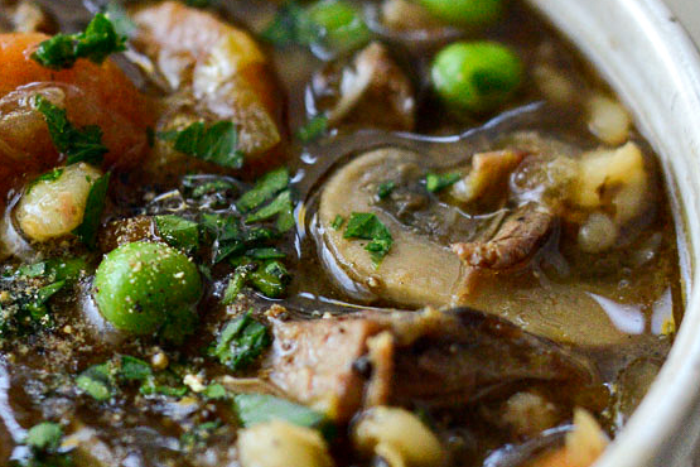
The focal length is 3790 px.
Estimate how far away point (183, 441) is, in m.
0.300
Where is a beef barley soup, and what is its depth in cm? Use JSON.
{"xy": [96, 264], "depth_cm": 31.3}
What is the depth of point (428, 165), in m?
0.323
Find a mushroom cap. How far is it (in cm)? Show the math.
Position in the image: (442, 264)
Opposite edges: (319, 200), (613, 347)
Size in the image = √((613 - 319)² + (347 - 200)²) = 329 px
Actual size ≈ 2.7 cm
Distance = focal length · actual size / size in the image = 3790 · 2.7 / 329 = 31.1 cm
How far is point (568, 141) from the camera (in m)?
0.323
